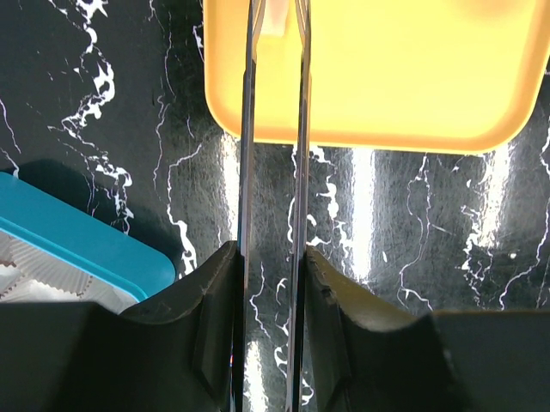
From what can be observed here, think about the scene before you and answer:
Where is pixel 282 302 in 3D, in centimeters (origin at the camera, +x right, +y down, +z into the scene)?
(0.5, 8.4, 30.2)

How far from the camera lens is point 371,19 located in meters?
0.219

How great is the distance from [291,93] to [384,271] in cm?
16.4

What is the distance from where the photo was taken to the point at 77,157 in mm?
271

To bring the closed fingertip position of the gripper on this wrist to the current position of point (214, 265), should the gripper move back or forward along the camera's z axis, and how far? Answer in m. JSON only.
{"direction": "back", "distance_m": 0.037}

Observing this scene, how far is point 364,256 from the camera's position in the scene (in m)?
0.280

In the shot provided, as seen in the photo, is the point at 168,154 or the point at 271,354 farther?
the point at 271,354

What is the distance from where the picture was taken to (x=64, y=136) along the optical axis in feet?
0.874

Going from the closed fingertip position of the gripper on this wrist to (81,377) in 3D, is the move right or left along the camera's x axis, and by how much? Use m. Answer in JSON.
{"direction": "left", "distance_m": 0.019}

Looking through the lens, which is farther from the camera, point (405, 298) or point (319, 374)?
point (405, 298)

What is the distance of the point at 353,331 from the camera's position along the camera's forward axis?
0.204ft

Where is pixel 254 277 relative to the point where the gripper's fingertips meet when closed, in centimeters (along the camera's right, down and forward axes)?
(-1.7, 4.1, 14.7)

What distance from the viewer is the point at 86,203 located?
0.285m

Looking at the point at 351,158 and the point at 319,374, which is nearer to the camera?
the point at 319,374

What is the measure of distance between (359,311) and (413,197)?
0.206 meters

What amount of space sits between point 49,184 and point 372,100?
0.270 metres

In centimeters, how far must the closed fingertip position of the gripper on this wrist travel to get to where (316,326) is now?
4.7

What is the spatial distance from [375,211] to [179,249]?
0.169 m

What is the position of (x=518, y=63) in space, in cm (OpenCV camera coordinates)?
(15.9, -9.5, 21.8)

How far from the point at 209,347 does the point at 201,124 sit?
200 millimetres

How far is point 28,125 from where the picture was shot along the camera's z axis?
0.266 m

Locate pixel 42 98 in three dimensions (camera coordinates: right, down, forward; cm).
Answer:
(-18.2, -8.6, 25.7)

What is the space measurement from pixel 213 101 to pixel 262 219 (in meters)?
0.099

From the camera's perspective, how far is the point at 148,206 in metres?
0.281

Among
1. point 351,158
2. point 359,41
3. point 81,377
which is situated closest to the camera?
point 81,377

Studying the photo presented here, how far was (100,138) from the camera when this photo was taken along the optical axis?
0.868 ft

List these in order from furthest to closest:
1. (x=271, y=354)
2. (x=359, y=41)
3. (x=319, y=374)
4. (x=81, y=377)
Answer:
(x=271, y=354) → (x=359, y=41) → (x=319, y=374) → (x=81, y=377)
